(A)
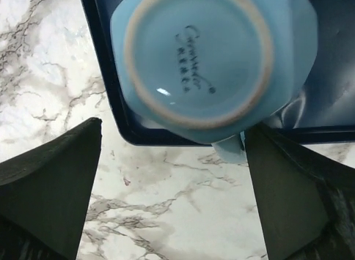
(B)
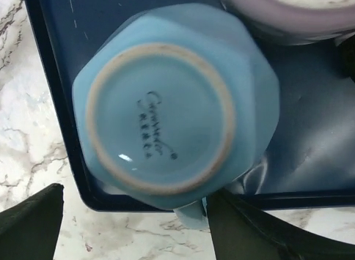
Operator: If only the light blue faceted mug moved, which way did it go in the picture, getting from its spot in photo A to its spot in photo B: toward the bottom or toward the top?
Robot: toward the bottom
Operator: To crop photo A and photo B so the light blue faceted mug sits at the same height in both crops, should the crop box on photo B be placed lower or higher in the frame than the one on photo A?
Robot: lower
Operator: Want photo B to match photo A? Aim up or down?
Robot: down
